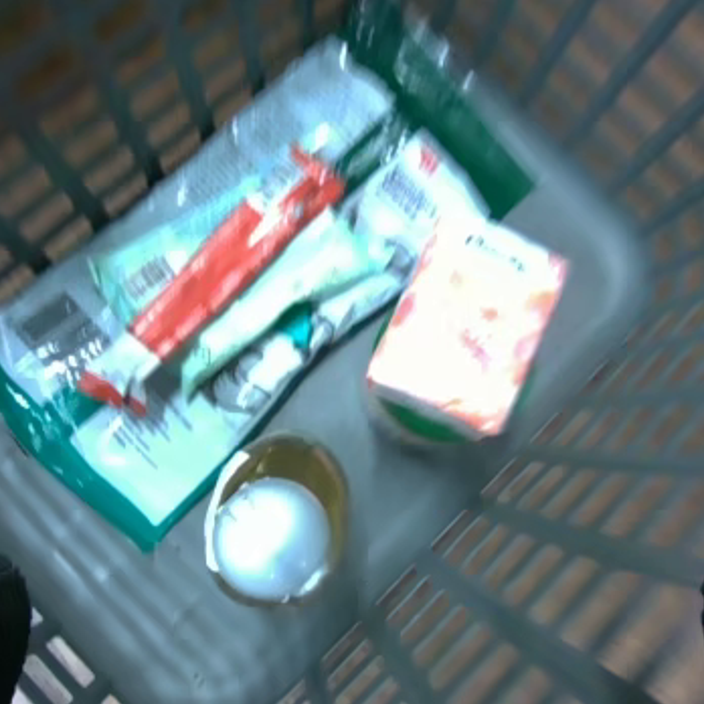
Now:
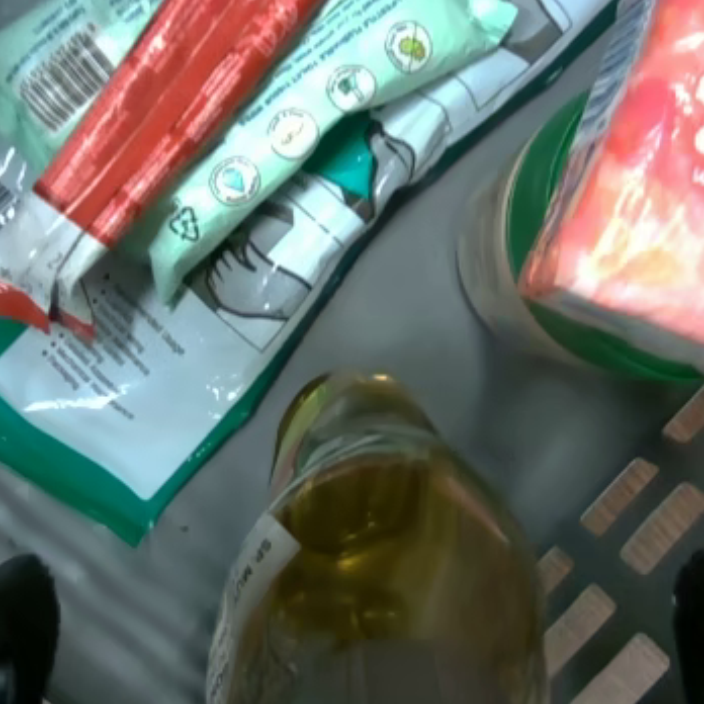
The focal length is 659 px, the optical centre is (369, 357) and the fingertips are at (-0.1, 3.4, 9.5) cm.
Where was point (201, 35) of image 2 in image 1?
[222, 259]
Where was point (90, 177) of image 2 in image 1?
[156, 324]
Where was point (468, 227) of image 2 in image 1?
[364, 367]
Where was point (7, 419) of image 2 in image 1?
[79, 465]
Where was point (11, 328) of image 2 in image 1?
[90, 410]
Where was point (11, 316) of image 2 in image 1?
[100, 398]
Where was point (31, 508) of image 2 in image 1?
[80, 527]
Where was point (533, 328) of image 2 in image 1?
[388, 416]
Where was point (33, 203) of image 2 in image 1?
[124, 335]
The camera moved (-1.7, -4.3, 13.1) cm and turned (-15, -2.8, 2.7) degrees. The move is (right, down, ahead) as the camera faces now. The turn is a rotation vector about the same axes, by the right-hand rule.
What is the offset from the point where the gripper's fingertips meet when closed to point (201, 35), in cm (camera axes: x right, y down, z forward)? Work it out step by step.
Match in image 1: (222, 259)
Lens distortion: too large to triangulate
Depth ~ 15.7 cm
Right of the camera = (x - centre x) * depth / focal length = (201 - 369) * 15.7 / 659 = -4.0 cm
Down from the camera = (y - centre y) * depth / focal length = (35 - 357) * 15.7 / 659 = -7.7 cm
From the fingertips = (right, down, depth) - fingertips = (-4.0, -7.7, 15.7) - (-0.1, 3.4, 9.5) = (-3.9, -11.1, 6.2) cm
Between the fingers? no
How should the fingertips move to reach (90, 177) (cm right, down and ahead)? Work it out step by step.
Match in image 1: (156, 324)
Lens distortion: small
Corrected for the turn = (156, 324) rotated by (15, 2.8, -2.7) degrees = (177, 156)
Shift in x = 177 - 90 = 87 px
Pixels from centre = 177 - 369 = -192 px
Depth = (focal length * move right - pixels from centre * move ahead) / shift = (659 * (-1.7) - (-192) * 13.1) / 87 = (-1120.3 - (-2515.2)) / 87 = 1394.9 / 87 = 16.0 cm
Right of the camera = (x - centre x) * depth / focal length = (90 - 369) * 16.0 / 659 = -6.8 cm
Down from the camera = (y - centre y) * depth / focal length = (177 - 357) * 16.0 / 659 = -4.4 cm
From the fingertips = (right, down, depth) - fingertips = (-6.8, -4.4, 16.0) - (-0.1, 3.4, 9.5) = (-6.7, -7.8, 6.5) cm
Between the fingers? no
